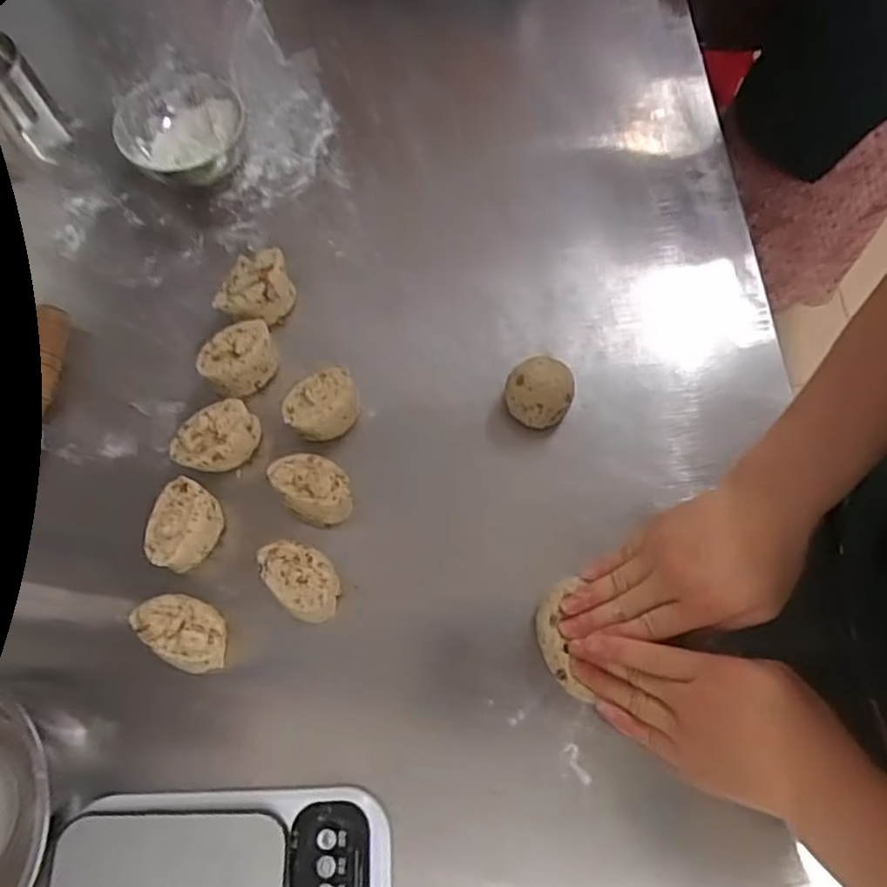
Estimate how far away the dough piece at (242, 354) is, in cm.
50.5
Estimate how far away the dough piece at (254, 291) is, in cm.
52.6
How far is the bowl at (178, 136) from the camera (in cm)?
57.4
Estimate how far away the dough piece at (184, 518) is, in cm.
45.5
